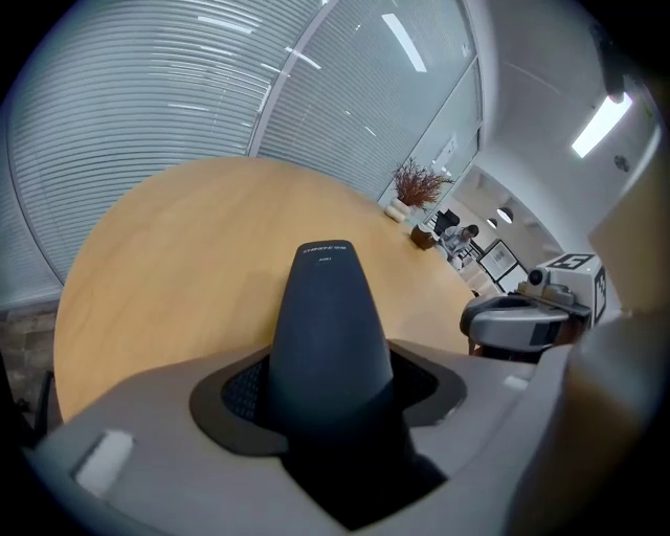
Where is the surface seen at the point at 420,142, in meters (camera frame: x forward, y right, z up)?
(1.008, 0.716, 1.018)

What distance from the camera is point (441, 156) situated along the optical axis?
1.328 meters

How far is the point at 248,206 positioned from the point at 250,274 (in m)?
0.128

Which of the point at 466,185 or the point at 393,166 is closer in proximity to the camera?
the point at 393,166

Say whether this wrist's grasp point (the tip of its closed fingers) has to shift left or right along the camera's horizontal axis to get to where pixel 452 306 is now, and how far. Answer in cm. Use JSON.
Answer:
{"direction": "right", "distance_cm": 27.1}

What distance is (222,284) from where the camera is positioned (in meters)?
0.112

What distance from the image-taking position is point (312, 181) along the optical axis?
1.551ft

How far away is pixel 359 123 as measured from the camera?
66.7 cm

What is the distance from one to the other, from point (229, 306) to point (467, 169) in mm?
3645

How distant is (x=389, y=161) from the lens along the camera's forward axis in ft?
3.356

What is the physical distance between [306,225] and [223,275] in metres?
0.153

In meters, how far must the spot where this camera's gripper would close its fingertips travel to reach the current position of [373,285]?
0.115

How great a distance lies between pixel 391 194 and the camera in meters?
1.352

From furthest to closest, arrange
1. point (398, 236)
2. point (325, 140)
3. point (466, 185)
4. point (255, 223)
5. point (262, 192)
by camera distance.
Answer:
1. point (466, 185)
2. point (325, 140)
3. point (398, 236)
4. point (262, 192)
5. point (255, 223)

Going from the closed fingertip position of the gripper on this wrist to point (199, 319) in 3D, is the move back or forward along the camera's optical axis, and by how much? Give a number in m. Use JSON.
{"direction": "back", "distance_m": 0.024}

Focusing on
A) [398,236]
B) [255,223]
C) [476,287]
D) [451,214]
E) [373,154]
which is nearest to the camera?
[255,223]

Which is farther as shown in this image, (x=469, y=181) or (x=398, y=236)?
(x=469, y=181)

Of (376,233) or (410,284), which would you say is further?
(376,233)

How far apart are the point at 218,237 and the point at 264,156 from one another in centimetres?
64.1

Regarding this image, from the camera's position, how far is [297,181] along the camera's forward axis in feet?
1.316

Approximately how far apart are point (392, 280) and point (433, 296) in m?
0.125

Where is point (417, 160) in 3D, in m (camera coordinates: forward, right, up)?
(1.177, 0.759, 0.957)

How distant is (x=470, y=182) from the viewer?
2.513 m

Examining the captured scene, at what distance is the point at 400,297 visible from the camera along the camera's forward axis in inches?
8.88

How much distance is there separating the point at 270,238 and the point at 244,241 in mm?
32

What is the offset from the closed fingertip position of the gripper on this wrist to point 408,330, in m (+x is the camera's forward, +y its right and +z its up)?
(0.071, 0.088, -0.028)

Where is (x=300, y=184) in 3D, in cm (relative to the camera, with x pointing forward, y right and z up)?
(39.3, -8.7, 21.9)
